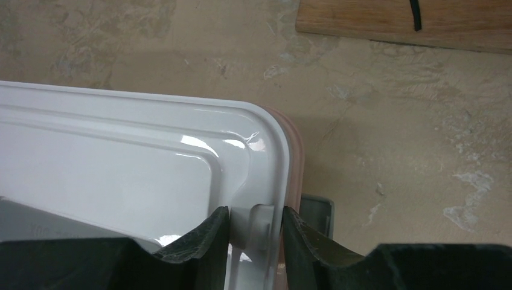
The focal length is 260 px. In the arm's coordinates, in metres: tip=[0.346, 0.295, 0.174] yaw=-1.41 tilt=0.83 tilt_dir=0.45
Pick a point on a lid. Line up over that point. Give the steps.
Lid: pixel (125, 160)
Going straight down, the gripper lands at: (260, 210)
Error right in the picture ~ -0.112 m
Error up in the picture ~ 0.030 m
Picture right, in the arm's axes = (cos(yaw), sin(yaw)) = (cos(-1.41), sin(-1.41)) = (0.160, -0.987)
Picture up, in the arm's axes = (-sin(yaw), cos(yaw)) = (0.987, 0.160)
Move = error right * picture right + error up * picture up = -0.112 * (0.160, -0.987) + 0.030 * (0.987, 0.160) = (0.012, 0.115) m
New position = tip + move = (0.346, 0.295) + (0.012, 0.115) = (0.358, 0.410) m
Length of the move = sqrt(0.012**2 + 0.115**2) = 0.116 m
Lined up to begin with (within 0.02 m)? 0.116 >= 0.02, so no
